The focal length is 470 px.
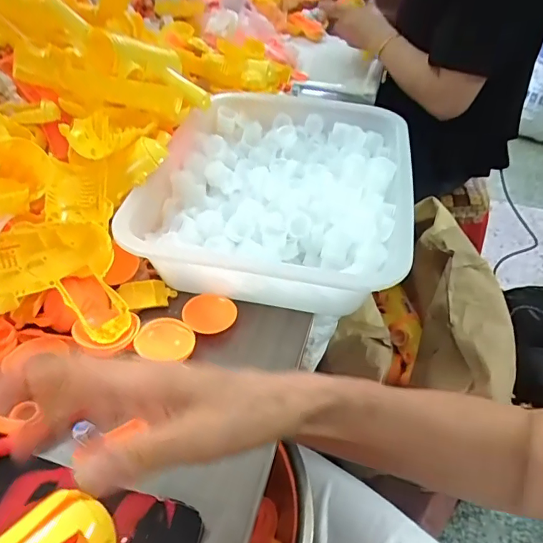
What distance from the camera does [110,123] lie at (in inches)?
22.30

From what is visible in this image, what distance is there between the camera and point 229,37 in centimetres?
91.2

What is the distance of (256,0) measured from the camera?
1180mm

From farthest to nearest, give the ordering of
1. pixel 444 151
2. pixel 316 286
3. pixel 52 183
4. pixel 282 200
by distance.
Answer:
1. pixel 444 151
2. pixel 282 200
3. pixel 52 183
4. pixel 316 286

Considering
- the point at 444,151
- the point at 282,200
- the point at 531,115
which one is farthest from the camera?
the point at 531,115

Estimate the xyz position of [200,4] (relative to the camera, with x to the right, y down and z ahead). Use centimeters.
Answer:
(-14.7, -55.5, 97.1)

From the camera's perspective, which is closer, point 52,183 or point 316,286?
point 316,286

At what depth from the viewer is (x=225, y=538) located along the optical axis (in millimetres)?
339

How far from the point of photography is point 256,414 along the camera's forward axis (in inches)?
9.37

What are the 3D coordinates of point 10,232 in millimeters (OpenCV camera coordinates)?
(-244, -37, 438)

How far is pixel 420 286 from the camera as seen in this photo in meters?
0.930

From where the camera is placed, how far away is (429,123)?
2.861ft

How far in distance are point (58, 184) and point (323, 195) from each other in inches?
11.63

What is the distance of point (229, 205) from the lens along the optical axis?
0.550 m

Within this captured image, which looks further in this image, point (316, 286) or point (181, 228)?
point (181, 228)

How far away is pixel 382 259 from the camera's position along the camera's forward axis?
0.471 m

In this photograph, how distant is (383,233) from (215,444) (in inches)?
12.84

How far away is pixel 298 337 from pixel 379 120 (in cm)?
35.5

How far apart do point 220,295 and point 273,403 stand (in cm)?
26.7

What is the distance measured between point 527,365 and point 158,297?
56.5 cm

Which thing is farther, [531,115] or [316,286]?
[531,115]

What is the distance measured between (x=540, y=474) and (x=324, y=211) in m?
0.330

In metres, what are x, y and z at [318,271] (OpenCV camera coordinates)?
(0.043, 0.000, 0.424)
